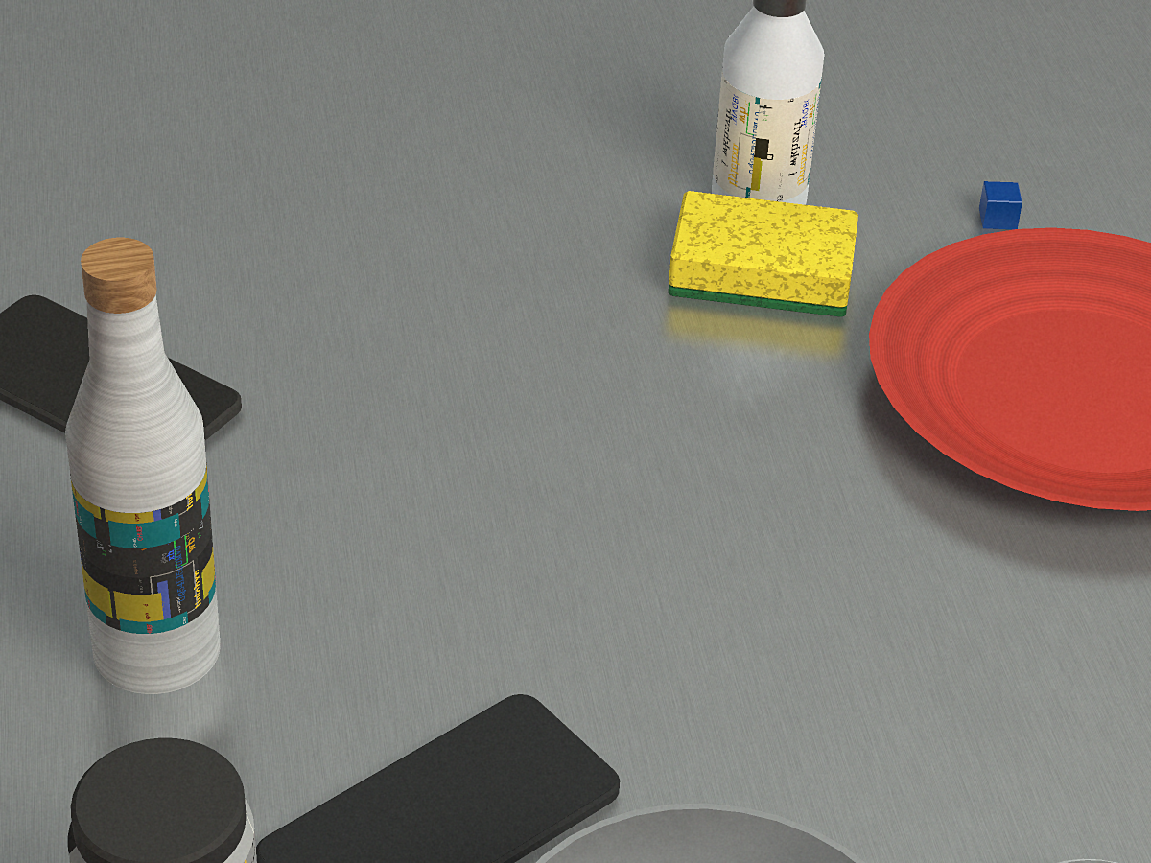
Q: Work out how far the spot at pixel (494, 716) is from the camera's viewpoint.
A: The range from the camera to the spot at pixel (494, 716) is 1.16 metres.
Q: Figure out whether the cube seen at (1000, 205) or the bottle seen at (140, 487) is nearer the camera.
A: Of the bottle seen at (140, 487) and the cube seen at (1000, 205), the shallower in depth is the bottle.
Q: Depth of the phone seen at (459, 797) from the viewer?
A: The estimated depth of the phone seen at (459, 797) from the camera is 1.12 metres.
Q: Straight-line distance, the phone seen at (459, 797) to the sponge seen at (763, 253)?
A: The estimated distance from the sponge seen at (763, 253) to the phone seen at (459, 797) is 0.42 metres.
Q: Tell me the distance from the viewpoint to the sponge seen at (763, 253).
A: The depth of the sponge seen at (763, 253) is 1.40 metres.
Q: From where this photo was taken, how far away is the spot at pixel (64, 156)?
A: The image puts the spot at pixel (64, 156) at a depth of 1.50 metres.
